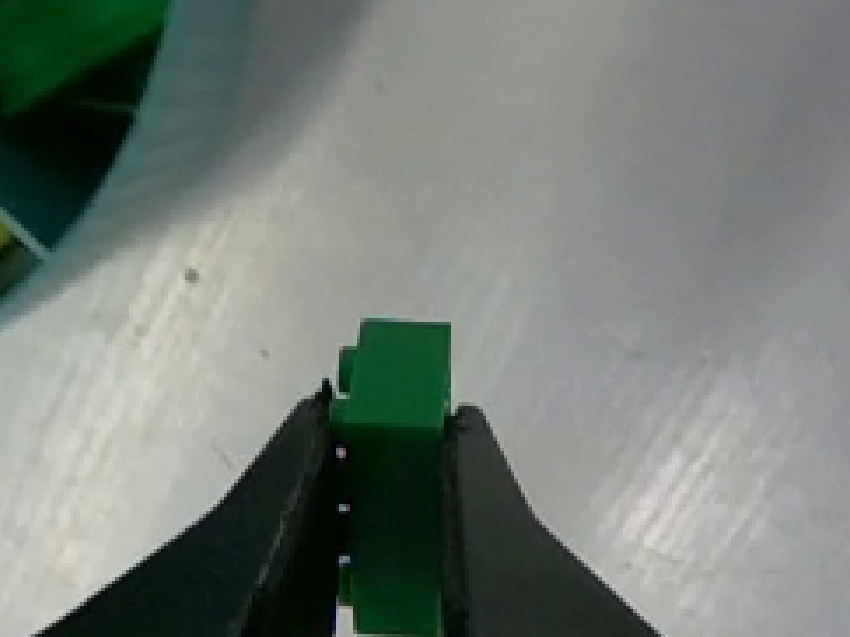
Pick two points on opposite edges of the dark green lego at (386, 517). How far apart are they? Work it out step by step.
Real size ~ 3.3 cm
Opposite edges: (382, 634), (393, 319)
Apparent size = sqrt((393 - 382)**2 + (634 - 319)**2) = 315 px
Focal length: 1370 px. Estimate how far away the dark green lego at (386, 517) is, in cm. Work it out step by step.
Distance = focal length * real size / apparent size = 1370 * 3.3 / 315 = 14.4 cm
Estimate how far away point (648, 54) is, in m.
0.283
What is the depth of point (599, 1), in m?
0.282
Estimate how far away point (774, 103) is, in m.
0.284
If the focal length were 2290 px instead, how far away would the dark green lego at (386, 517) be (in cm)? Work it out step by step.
Distance = focal length * real size / apparent size = 2290 * 3.3 / 315 = 24.0 cm
